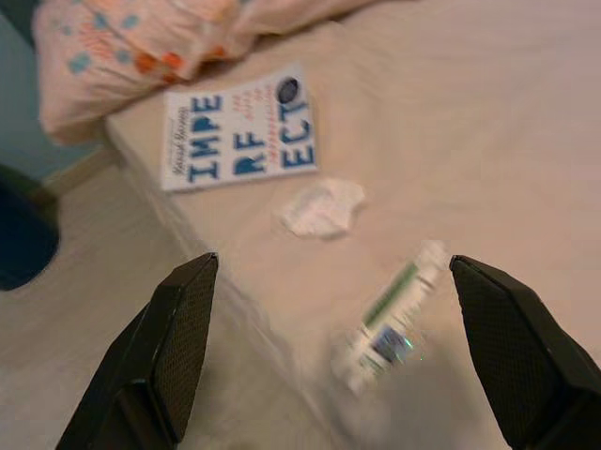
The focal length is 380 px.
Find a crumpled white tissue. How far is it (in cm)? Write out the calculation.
Position in the image: (324, 207)
Opposite edges: (282, 209), (357, 209)
Span in the image = 357 - 282 = 75 px
Actual span ≈ 7.8 cm
Depth = focal length * actual span / span in the image = 380 * 7.8 / 75 = 39.5 cm
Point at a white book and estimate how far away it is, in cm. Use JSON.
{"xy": [240, 139], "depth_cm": 45.7}
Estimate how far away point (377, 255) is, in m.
0.338
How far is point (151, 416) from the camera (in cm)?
6.9
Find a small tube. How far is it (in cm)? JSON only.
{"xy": [391, 314], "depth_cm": 30.2}
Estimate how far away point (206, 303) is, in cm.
9.8
